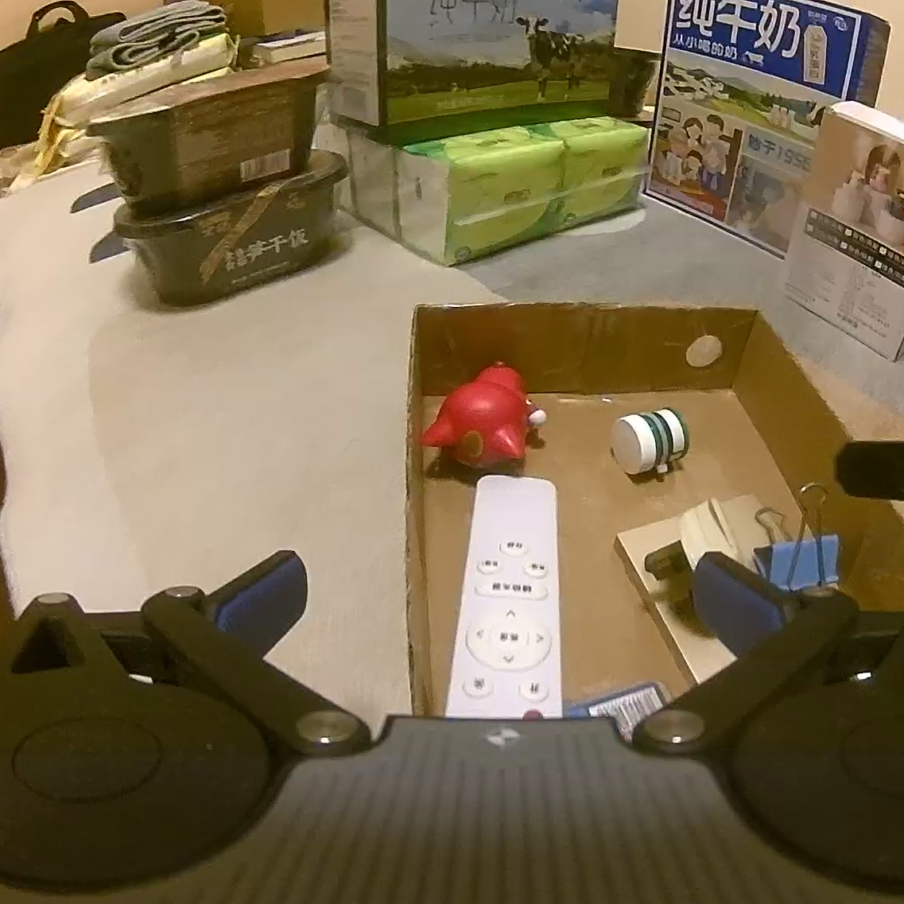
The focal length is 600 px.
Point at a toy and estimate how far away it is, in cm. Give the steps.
Location: (484, 420)
Edge pixels: (448, 394), (526, 443)
Size in the image = sqrt((526 - 448)**2 + (443 - 394)**2) = 92 px
Physical size ~ 4.5 cm
Depth = focal length * physical size / size in the image = 600 * 4.5 / 92 = 29.3 cm
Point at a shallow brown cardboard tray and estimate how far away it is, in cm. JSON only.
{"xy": [762, 430], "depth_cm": 34.1}
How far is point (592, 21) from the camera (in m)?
0.49
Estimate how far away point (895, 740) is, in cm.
4.9
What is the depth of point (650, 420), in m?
0.30
